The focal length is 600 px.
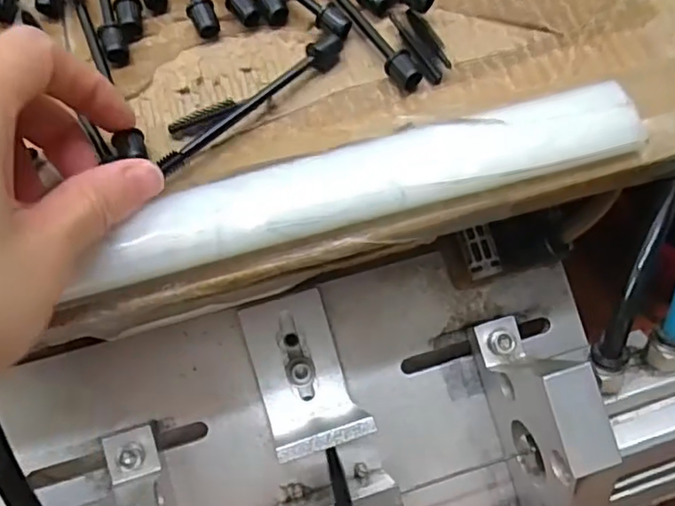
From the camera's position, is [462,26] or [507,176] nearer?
[507,176]

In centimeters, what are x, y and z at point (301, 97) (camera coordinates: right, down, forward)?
(-1.4, -5.9, 22.5)

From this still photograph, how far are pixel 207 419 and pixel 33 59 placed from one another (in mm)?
164

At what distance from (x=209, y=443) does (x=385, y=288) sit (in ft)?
0.347

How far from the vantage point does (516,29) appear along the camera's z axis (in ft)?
0.771

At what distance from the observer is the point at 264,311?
26.7cm

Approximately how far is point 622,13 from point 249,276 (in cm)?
18.1

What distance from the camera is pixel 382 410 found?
27.5 cm

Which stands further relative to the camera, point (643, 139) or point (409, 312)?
point (409, 312)

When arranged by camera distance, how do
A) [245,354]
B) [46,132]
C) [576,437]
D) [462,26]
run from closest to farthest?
[46,132] < [576,437] < [462,26] < [245,354]

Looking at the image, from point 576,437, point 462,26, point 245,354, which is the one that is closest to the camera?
point 576,437

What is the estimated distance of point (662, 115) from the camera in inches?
8.51

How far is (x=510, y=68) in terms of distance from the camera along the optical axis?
22.8 cm

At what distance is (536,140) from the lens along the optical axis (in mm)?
201

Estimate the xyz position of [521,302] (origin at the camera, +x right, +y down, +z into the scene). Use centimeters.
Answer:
(8.9, 2.4, 29.0)

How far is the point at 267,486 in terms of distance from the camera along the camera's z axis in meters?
0.262

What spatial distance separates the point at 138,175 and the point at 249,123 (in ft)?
0.164

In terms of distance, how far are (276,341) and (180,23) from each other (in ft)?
0.455

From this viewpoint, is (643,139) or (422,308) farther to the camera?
(422,308)

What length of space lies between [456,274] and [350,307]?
0.175 feet

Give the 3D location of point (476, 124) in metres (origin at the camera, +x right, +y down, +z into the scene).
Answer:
(0.048, -0.044, 0.205)

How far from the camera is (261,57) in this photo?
23.3 cm

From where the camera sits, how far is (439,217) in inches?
8.03
